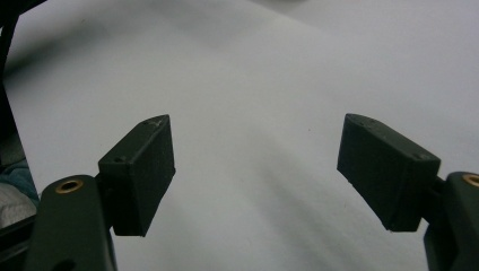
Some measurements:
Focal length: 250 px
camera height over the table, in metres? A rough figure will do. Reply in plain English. The camera is at 0.16 m.
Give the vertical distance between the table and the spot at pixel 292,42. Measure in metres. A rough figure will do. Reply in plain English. It's 0.00 m up.
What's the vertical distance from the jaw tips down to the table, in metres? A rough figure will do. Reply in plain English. The tips are 0.06 m up.
